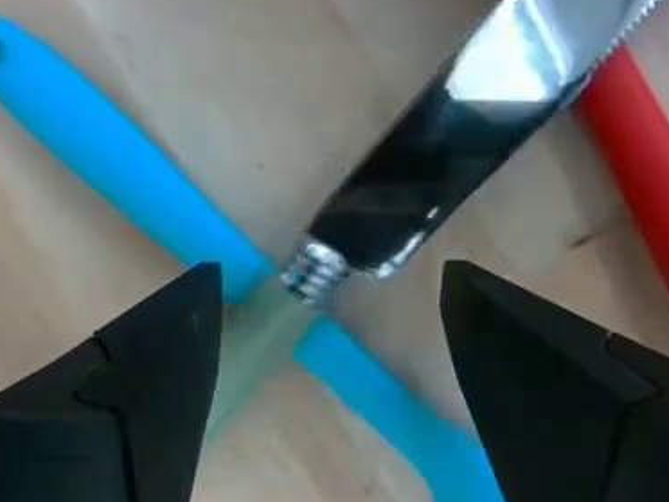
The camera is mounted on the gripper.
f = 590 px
### Determine the left-right offset of the knife located at (508,87) from the fingertips. Give it in cm.
right: 2.3 centimetres

### In this camera frame, is the knife located at (508,87) above or below where the gripper is pointing, i.e. should it move up or down?
up

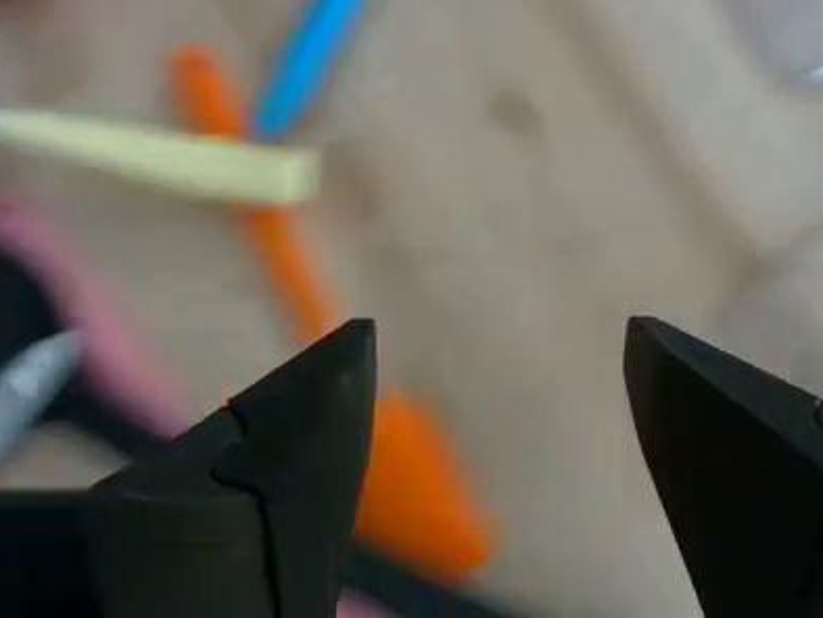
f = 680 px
### Determine the left-right offset of the orange spatula located at (416,489) from the fingertips. Give it in cm.
left: 2.2 centimetres

### In this camera frame, is the orange spatula located at (416,489) above or below where the gripper is pointing, i.e. should it move up or down?
down

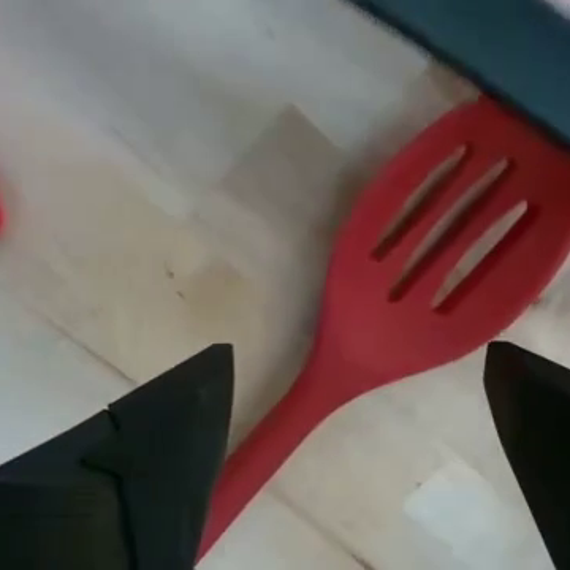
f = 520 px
### Determine the left-right offset of the red slotted spoon located at (429,277) from the fingertips. Give it in cm.
right: 1.9 centimetres

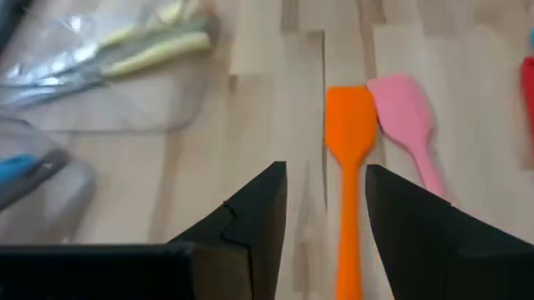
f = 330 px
### Determine the left-right offset of the pink spatula located at (401,116) from the fingertips. Give it in cm.
right: 7.0 centimetres

